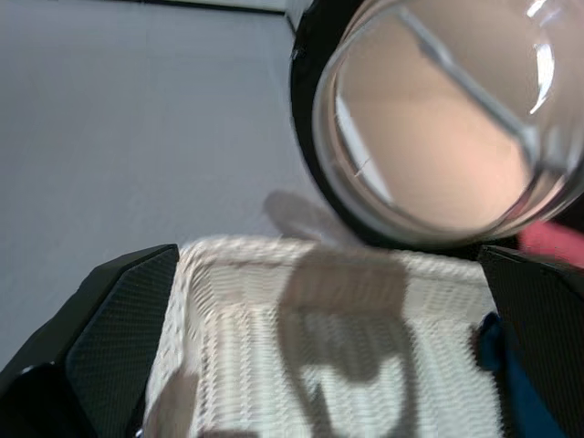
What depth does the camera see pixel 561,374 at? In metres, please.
0.076 meters.
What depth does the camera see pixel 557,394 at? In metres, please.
0.078 meters.
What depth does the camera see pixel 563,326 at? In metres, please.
0.075 meters.
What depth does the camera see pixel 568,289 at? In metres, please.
0.073 meters.
